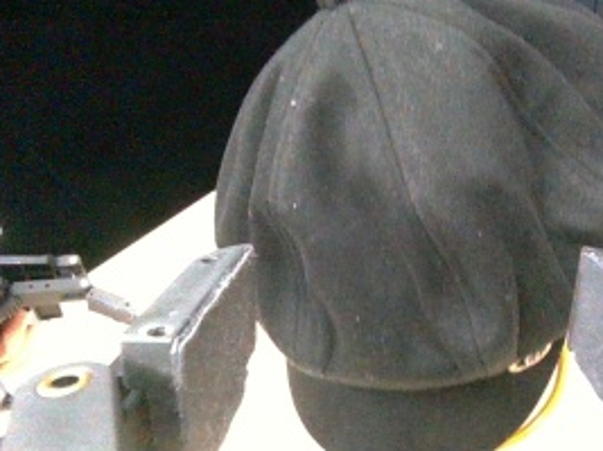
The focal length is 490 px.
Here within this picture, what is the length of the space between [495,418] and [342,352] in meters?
0.085

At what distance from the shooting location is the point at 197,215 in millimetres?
609

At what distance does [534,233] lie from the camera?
176 mm

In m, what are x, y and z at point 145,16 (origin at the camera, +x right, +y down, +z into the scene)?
(-0.321, -0.438, 1.088)

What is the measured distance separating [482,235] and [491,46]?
0.073 m

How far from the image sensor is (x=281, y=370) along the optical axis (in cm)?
40.7

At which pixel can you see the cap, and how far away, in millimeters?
(430, 195), 174 millimeters

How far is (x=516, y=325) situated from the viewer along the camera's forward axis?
18.1 centimetres

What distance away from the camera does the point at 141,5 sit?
3.527ft

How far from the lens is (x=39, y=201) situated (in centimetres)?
115.8

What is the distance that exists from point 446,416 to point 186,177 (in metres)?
1.161

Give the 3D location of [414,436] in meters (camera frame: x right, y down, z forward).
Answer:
(0.056, 0.104, 0.234)

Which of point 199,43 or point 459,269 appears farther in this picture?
point 199,43

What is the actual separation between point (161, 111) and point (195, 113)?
0.266 ft

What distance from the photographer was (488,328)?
181mm

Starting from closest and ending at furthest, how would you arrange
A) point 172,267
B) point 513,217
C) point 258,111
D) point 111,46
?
point 513,217 → point 258,111 → point 172,267 → point 111,46

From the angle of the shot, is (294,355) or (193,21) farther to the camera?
(193,21)

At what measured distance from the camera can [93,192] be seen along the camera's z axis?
3.967ft
